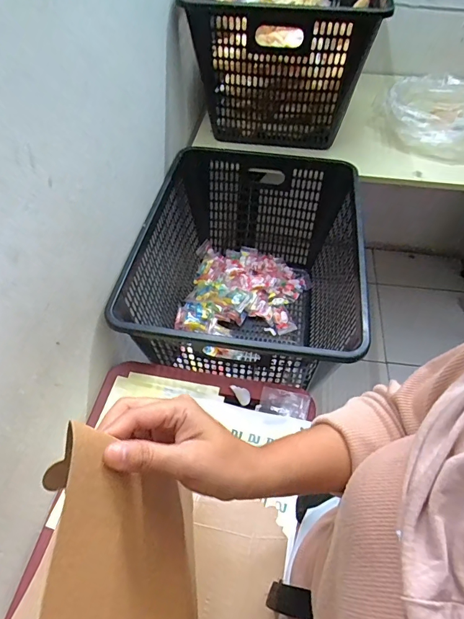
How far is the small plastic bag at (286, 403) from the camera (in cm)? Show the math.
Edge pixels: (260, 398), (309, 407)
Physical size ≈ 8.4 cm
Size in pixels = √((309 − 260)² + (407 − 398)²) = 50 px
Focal length ≈ 400 px
Distance from the camera = focal length × physical size / size in pixels = 400 × 8.4 / 50 = 67.2 cm
